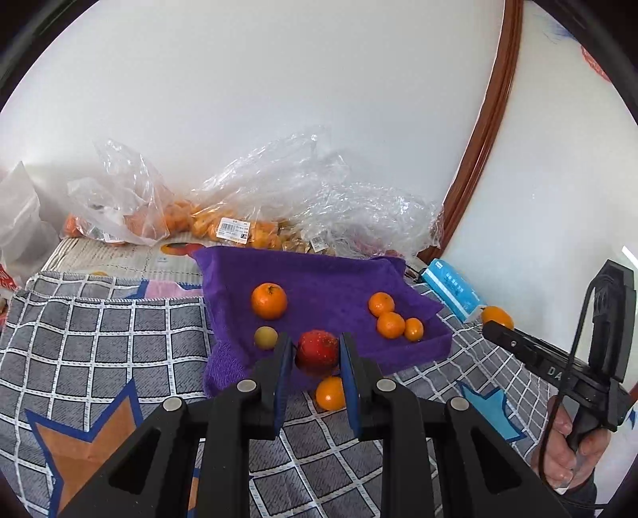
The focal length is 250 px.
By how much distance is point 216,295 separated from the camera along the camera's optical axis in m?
0.236

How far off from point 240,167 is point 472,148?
0.696 metres

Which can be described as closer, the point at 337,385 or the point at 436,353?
the point at 337,385

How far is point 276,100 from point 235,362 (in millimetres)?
447

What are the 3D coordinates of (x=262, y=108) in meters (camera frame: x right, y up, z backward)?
(-0.099, 0.317, -0.373)

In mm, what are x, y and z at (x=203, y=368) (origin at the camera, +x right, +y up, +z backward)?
(-101, -83, -196)

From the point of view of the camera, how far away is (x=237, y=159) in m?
0.379

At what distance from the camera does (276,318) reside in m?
0.284

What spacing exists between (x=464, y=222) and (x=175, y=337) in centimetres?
81.2

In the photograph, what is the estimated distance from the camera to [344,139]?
474mm

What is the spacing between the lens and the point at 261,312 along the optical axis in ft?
0.882

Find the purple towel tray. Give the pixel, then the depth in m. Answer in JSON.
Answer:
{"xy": [331, 287], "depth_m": 0.393}

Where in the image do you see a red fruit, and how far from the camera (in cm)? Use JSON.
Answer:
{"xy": [317, 350], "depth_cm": 10.6}

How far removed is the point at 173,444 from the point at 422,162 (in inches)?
28.77

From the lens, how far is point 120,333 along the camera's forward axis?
0.609 ft

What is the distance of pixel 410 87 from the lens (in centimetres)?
43.6

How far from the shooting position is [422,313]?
379 mm

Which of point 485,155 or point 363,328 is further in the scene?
point 485,155

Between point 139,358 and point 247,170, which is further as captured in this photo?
point 247,170
